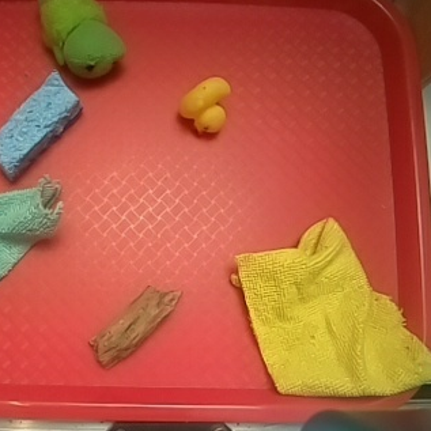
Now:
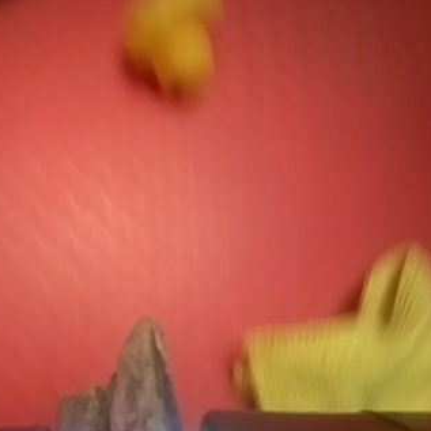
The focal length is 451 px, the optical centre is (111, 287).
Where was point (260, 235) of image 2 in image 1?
[247, 210]
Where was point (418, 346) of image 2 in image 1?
[326, 267]
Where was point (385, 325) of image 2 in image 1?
[313, 253]
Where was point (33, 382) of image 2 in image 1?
[126, 279]
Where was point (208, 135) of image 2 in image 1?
[222, 157]
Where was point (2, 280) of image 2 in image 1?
[112, 228]
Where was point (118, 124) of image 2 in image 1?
[174, 151]
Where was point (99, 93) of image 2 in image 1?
[165, 134]
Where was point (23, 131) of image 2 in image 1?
[125, 153]
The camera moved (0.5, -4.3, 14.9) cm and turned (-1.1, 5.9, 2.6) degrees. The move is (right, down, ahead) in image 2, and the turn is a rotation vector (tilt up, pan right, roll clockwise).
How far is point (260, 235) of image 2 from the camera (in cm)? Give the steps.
Match in image 1: (247, 210)
Lens distortion: small
Corrected for the turn = (247, 210) rotated by (1.1, -5.9, -2.6) degrees = (194, 198)
Shift in x = 194 - 260 = -66 px
Pixels from centre = 194 - 111 = 83 px
Depth = (focal length * move right - pixels from centre * move ahead) / shift = (451 * 0.5 - 83 * 14.9) / (-66) = (225.5 - 1236.7) / (-66) = -1011.2 / (-66) = 15.3 cm
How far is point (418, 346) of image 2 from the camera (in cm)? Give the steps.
Match in image 1: (326, 267)
Lens distortion: too large to triangulate
Depth by eye ~ 14.2 cm
